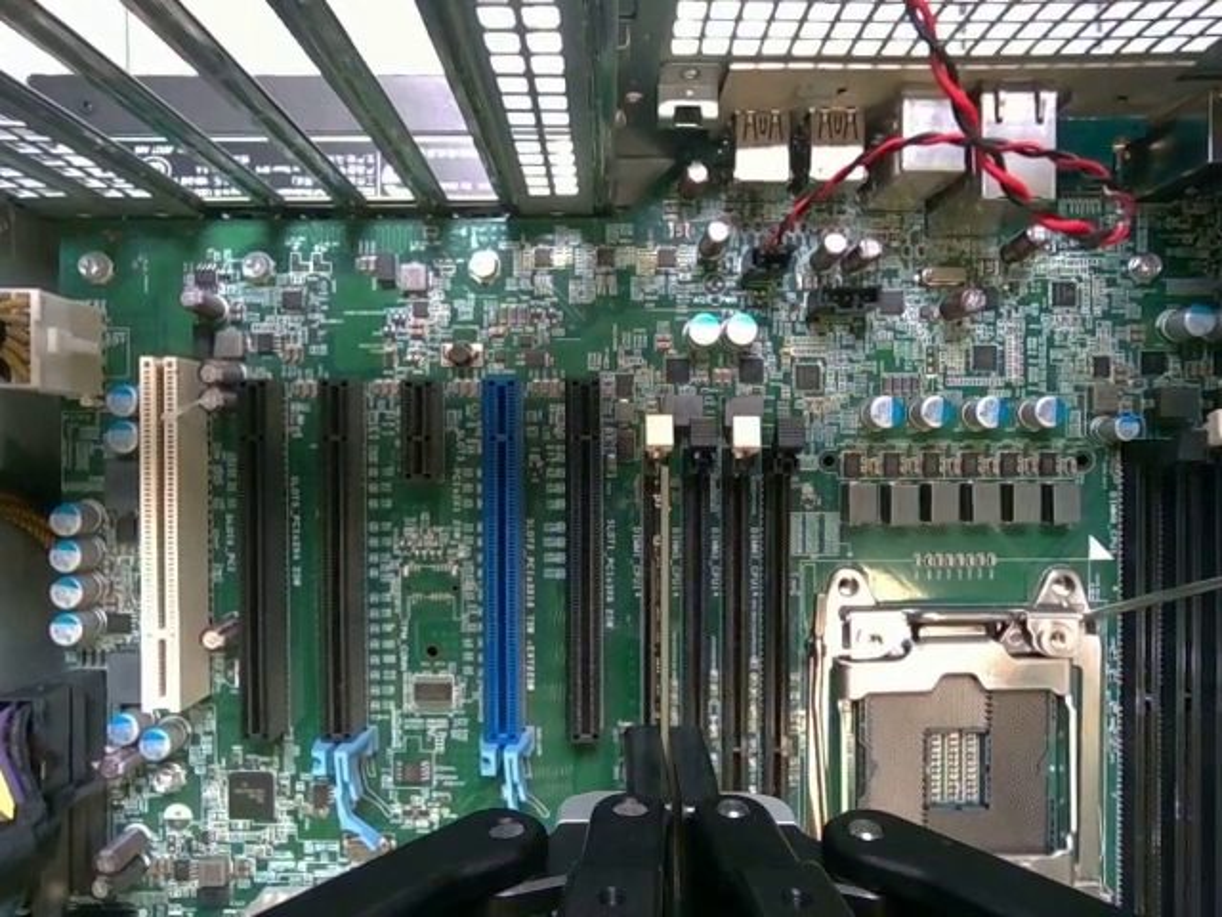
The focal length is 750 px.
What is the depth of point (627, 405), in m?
0.19
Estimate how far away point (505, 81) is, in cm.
12.5
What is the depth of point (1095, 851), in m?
0.19
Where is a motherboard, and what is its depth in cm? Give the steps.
Pixel: (468, 497)
Edges: (97, 557), (1118, 538)
Apparent size = sqrt((1118 - 97)**2 + (557 - 538)**2) = 1021 px
Actual size ~ 26.4 cm
Depth = focal length * actual size / apparent size = 750 * 26.4 / 1021 = 19.4 cm
